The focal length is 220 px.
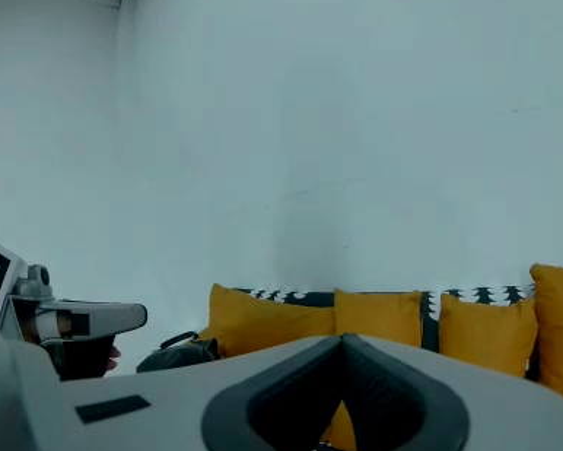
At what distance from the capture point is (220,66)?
2.149 ft

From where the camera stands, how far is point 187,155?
2.847 feet

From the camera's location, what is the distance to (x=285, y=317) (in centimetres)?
51.7

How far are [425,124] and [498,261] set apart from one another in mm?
330

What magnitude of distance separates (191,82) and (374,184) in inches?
30.92

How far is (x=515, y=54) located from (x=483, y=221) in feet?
1.132

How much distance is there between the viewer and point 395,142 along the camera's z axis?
0.397 meters

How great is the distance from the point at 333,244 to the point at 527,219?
0.451m

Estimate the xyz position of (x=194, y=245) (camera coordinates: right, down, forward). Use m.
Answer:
(-0.388, 0.089, 0.995)

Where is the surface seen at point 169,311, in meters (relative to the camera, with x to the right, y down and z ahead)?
(-0.660, 0.485, 1.231)

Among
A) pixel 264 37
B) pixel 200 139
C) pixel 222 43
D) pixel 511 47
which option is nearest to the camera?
pixel 511 47

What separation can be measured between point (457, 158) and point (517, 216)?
17.3cm

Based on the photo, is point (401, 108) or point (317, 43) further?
point (317, 43)

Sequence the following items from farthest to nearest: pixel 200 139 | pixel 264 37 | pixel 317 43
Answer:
pixel 200 139
pixel 264 37
pixel 317 43

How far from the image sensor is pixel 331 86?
0.451 meters

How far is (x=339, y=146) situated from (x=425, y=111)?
0.205 meters

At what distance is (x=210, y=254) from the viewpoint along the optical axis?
3.044 ft

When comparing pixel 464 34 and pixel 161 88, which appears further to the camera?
pixel 161 88

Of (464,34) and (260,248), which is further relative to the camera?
(260,248)

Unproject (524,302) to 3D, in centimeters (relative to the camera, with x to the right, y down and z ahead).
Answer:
(39.2, 13.6, 21.3)

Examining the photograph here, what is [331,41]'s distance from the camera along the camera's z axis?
41.9 cm

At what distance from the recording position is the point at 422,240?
409 millimetres

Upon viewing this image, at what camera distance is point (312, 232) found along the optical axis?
58.7 centimetres
